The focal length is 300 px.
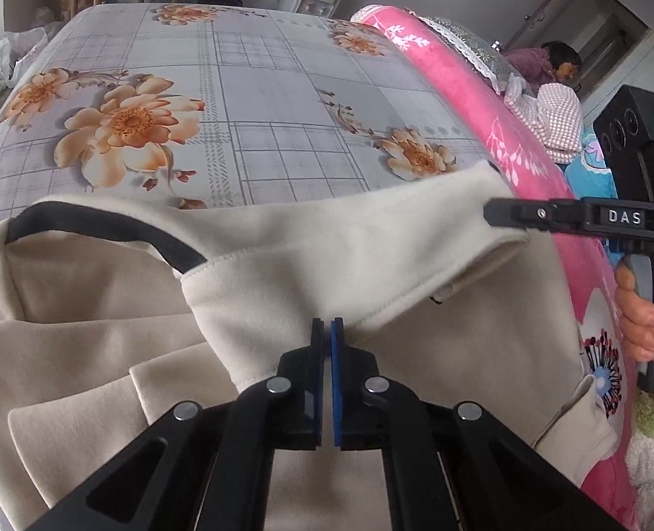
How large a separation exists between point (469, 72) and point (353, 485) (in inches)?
26.12

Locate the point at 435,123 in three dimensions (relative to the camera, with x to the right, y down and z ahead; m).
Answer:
(0.143, -0.185, 0.339)

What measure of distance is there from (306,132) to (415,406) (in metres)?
0.23

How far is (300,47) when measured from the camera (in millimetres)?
322

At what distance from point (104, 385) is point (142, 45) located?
34.5 cm

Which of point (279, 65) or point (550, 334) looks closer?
point (550, 334)

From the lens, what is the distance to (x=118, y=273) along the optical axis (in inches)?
5.01

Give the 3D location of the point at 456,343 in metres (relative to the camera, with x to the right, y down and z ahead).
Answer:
(0.085, 0.052, 0.179)

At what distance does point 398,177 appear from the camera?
10.28 inches

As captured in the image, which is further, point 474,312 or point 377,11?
point 377,11

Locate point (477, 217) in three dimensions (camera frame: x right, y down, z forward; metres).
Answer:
(0.094, -0.030, 0.168)

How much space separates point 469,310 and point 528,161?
1.127ft

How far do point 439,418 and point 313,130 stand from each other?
0.24 metres

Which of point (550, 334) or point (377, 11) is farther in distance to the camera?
point (377, 11)

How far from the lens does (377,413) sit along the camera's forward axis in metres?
0.07

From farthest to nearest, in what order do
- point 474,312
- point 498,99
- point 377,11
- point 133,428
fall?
point 377,11 > point 498,99 > point 474,312 > point 133,428

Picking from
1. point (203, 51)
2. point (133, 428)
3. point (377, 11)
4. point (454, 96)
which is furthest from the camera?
point (377, 11)

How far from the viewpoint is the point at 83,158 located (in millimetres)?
147

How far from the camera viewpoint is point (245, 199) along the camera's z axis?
18.7cm

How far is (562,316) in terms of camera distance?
225 millimetres

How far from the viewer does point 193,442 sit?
2.26 inches

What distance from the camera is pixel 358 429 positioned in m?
0.07

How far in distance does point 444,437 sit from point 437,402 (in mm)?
108
